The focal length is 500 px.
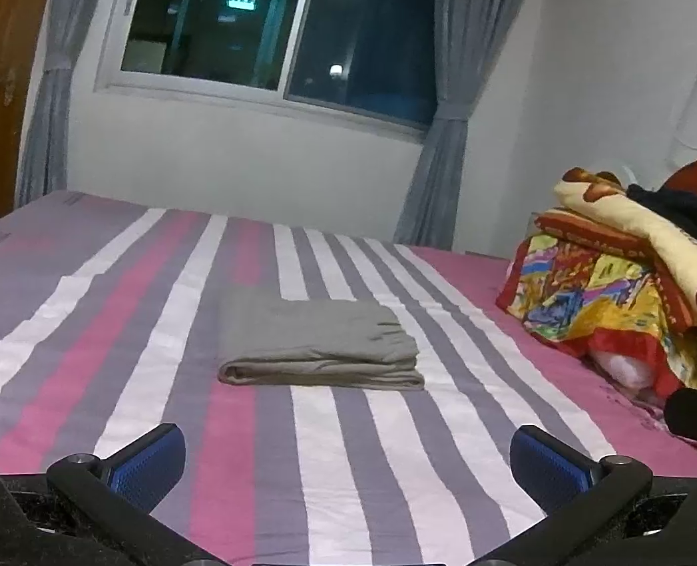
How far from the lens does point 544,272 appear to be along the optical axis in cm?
117.6

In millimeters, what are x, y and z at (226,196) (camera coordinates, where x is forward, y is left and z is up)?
(2236, 565, 406)

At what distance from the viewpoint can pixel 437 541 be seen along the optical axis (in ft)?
1.327

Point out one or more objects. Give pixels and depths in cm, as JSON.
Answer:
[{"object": "folded grey cloth pants", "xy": [317, 343], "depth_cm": 69.6}]

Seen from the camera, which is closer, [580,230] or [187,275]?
[187,275]

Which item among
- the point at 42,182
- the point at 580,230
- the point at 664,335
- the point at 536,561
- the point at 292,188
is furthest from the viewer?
the point at 292,188

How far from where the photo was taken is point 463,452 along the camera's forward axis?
55.8 cm

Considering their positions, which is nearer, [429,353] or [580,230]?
[429,353]

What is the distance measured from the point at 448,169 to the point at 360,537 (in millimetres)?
2143

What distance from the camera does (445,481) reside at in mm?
496

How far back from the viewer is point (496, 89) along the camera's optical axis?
7.707 feet

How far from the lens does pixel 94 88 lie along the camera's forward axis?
194.1 centimetres

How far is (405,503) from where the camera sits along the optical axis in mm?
451

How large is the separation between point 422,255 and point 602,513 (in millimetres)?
1563

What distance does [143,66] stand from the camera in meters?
2.024

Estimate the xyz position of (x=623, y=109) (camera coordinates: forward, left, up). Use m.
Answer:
(1.637, -1.068, 0.689)

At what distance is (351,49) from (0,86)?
1.713 meters

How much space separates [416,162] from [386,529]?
7.139 ft
